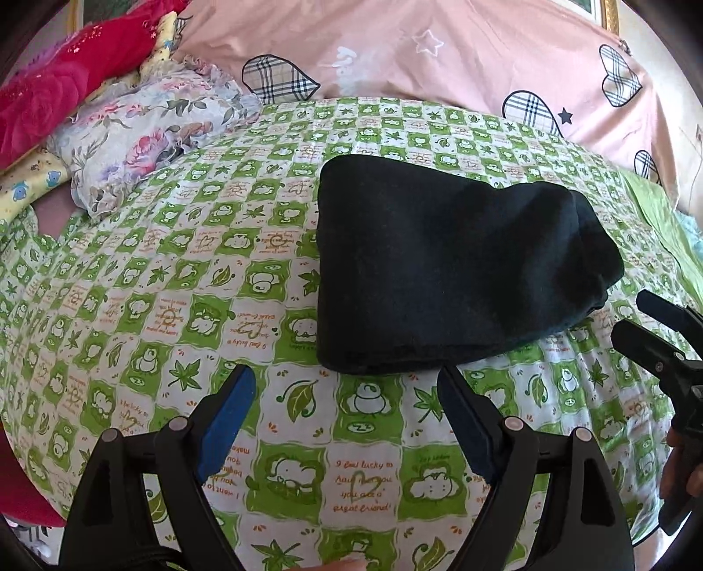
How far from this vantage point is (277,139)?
1.235ft

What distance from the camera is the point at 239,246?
240mm

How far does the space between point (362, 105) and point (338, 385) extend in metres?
0.49

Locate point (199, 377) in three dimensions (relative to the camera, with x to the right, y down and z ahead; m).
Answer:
(-0.098, 0.055, 0.156)

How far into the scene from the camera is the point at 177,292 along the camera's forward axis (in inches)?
8.01

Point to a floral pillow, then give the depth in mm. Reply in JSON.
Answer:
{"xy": [150, 128], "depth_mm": 313}

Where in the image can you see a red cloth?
[66, 88]

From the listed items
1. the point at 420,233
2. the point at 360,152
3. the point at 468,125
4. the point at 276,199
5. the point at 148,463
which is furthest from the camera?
the point at 468,125

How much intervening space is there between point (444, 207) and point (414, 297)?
0.08 metres

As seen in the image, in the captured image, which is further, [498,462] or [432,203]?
[432,203]

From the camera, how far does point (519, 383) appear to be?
0.15 meters

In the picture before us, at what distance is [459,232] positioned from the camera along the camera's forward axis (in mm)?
164

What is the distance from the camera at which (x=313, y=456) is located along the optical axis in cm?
12.9

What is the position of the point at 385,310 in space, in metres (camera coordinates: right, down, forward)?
(0.019, 0.007, 0.128)

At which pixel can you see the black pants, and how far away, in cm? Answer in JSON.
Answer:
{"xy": [444, 268], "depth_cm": 15.0}

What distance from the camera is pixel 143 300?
0.20m

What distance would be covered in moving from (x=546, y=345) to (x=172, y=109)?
645 millimetres

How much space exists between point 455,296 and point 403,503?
118mm

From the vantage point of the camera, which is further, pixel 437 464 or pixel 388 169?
pixel 388 169

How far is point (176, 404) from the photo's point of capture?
5.57 inches

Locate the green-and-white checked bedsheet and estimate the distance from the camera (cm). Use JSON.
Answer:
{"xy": [176, 308], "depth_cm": 19.4}
